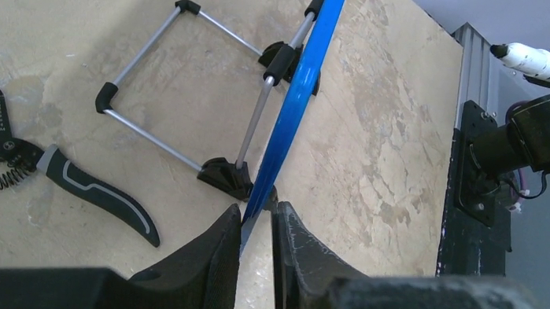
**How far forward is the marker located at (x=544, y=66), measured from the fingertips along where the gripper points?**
0.8 in

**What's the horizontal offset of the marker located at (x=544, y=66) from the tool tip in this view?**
right: 4.0 in

